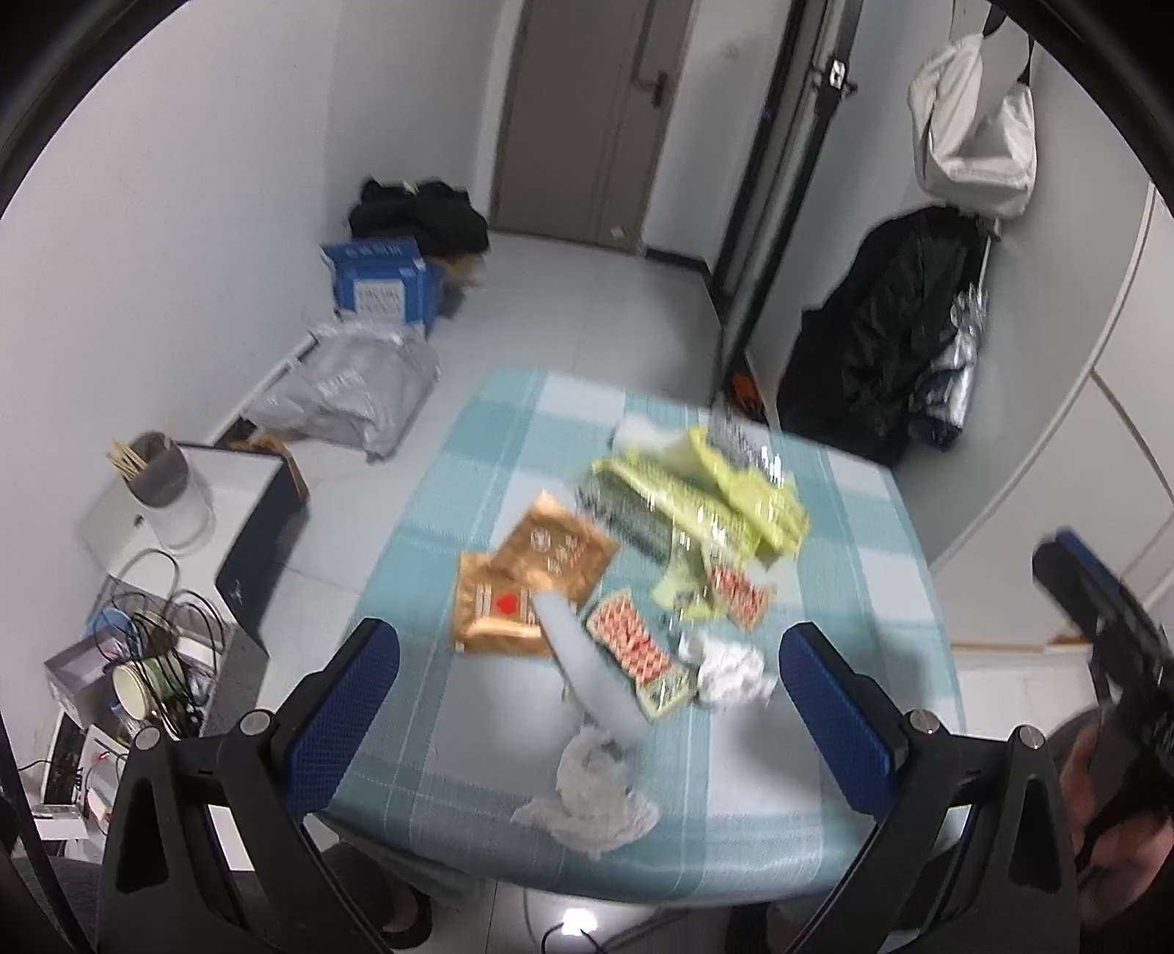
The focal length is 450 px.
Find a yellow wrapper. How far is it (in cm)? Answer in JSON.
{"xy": [556, 548], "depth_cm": 28.2}
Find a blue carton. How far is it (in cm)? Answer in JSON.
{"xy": [385, 279], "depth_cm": 105.4}
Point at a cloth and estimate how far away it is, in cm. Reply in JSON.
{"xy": [593, 816], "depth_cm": 16.7}
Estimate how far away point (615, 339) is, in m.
1.423
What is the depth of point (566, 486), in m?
0.326
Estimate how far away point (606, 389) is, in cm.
41.8
